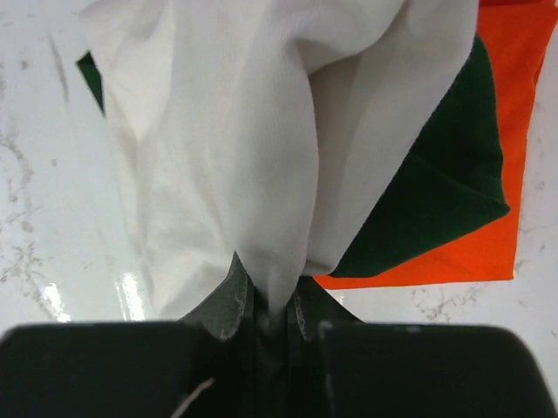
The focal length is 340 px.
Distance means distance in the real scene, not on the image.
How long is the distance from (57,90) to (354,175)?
258 mm

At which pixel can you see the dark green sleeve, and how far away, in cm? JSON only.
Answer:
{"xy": [427, 174], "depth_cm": 22.2}

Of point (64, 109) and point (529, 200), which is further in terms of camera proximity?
point (64, 109)

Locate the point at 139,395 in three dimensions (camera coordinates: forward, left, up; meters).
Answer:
(0.030, 0.012, -0.016)

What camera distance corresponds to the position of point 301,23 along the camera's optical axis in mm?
112

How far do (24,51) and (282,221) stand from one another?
0.273 metres

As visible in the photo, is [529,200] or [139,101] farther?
[529,200]

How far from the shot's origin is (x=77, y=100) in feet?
0.880

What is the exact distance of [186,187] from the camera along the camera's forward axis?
7.81 inches

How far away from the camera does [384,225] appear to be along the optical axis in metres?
0.227

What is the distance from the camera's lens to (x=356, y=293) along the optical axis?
31.0cm

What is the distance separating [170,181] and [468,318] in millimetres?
281

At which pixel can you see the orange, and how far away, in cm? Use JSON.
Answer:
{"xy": [475, 253], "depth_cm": 26.4}

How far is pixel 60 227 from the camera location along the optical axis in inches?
12.87

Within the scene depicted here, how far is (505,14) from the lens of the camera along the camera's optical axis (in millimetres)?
200

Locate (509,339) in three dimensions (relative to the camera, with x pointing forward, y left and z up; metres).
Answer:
(0.033, -0.022, -0.013)

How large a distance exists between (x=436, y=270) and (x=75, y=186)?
1.048ft

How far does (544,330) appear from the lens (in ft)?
0.975
